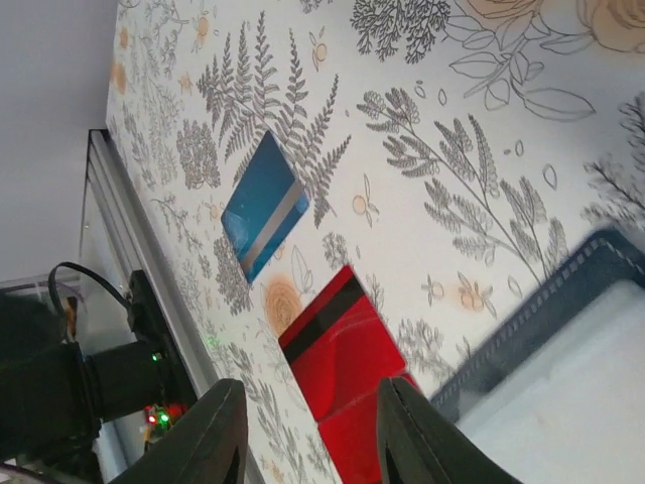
Distance to the spot at pixel (180, 250) exceeds distance to the spot at pixel (599, 163) by how much?
24 centimeters
Distance to the spot at pixel (236, 67) exceeds distance to the spot at pixel (411, 145) by how much?
9 centimeters
Distance to the spot at pixel (375, 447) exceeds distance to the spot at pixel (505, 382) by how much?
8 centimeters
Report the depth value at the spot at pixel (191, 61).
30 centimeters
Work out how far the spot at pixel (191, 61) is from the spot at pixel (599, 163).
27 centimeters
how far is it the spot at pixel (411, 145) to the spot at pixel (375, 447)
14 centimeters
